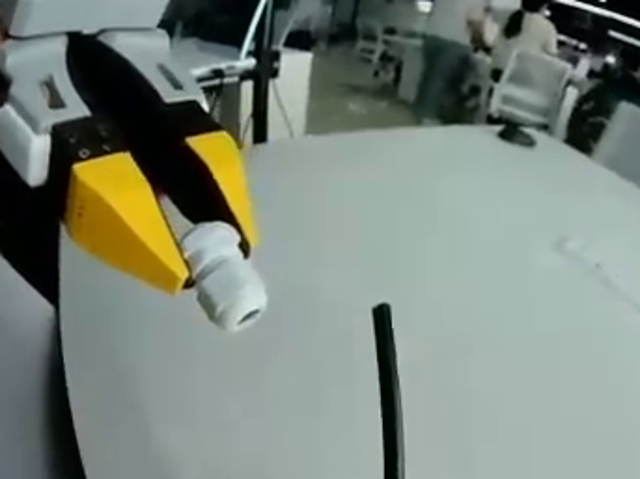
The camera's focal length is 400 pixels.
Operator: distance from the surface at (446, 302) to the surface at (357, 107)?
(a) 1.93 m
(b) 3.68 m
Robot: b
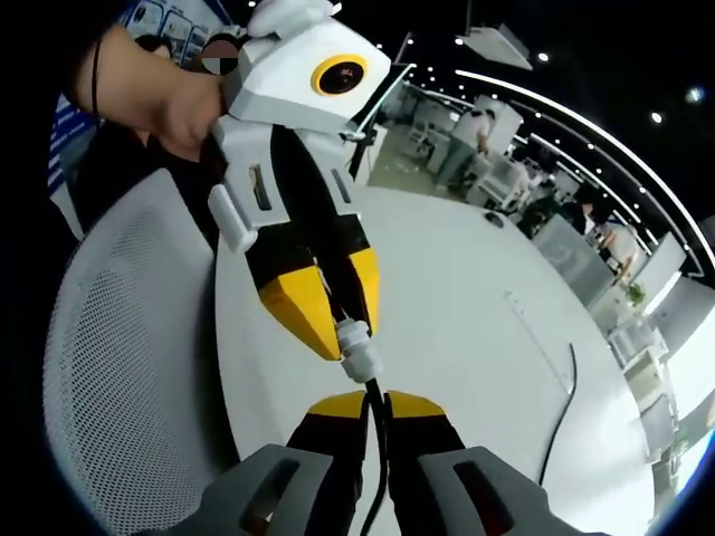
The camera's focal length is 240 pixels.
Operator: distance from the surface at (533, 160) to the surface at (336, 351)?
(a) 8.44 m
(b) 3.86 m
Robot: b
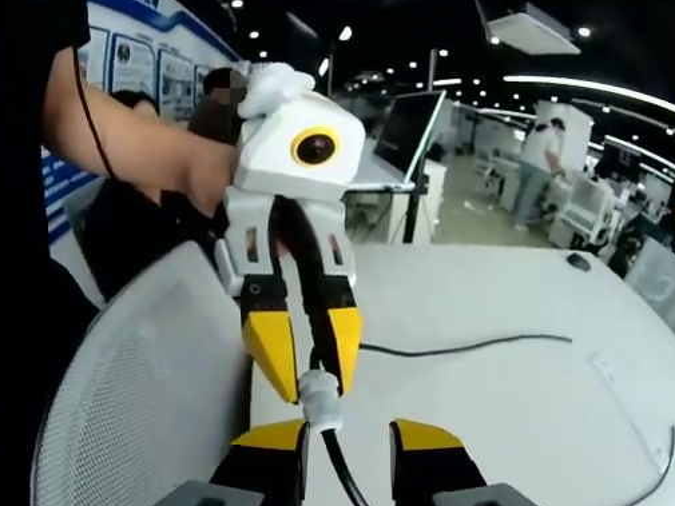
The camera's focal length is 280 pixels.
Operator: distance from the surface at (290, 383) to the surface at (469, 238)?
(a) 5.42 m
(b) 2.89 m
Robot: b
